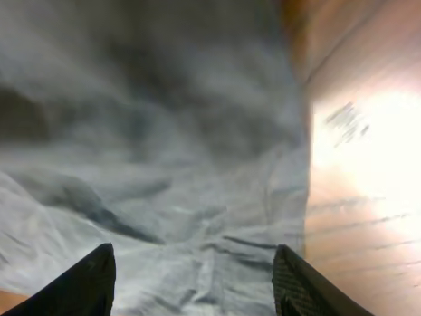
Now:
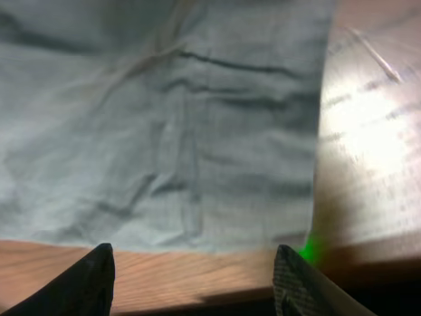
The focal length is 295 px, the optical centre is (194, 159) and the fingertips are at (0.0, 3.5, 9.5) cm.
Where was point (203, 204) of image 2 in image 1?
out of view
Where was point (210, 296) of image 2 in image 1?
out of view
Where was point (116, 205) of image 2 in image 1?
[169, 302]
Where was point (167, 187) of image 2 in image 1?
[204, 300]
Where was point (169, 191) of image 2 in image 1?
[206, 303]
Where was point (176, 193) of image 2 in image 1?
[210, 305]
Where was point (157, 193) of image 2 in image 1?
[197, 302]
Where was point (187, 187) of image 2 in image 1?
[218, 303]
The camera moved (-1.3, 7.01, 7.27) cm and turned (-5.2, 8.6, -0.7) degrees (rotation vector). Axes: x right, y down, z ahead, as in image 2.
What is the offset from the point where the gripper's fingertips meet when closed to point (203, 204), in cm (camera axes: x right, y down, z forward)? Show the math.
In image 1: out of view, so can't triangulate
Depth by eye: about 16.2 cm
Right of the camera = (x - centre x) * depth / focal length = (203 - 194) * 16.2 / 295 = 0.5 cm
Down from the camera = (y - centre y) * depth / focal length = (204 - 159) * 16.2 / 295 = 2.5 cm
Offset = (right, down, depth) - fingertips = (0.5, 2.5, 16.2) - (0.0, 3.5, 9.5) = (0.5, -1.0, 6.7) cm
Between the fingers? no
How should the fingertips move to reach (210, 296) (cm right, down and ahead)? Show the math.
In image 1: out of view, so can't triangulate
Depth by eye: about 25.2 cm
Right of the camera = (x - centre x) * depth / focal length = (210 - 194) * 25.2 / 295 = 1.4 cm
Down from the camera = (y - centre y) * depth / focal length = (296 - 159) * 25.2 / 295 = 11.7 cm
Offset = (right, down, depth) - fingertips = (1.4, 11.7, 25.2) - (0.0, 3.5, 9.5) = (1.4, 8.2, 15.7) cm
Between the fingers? no
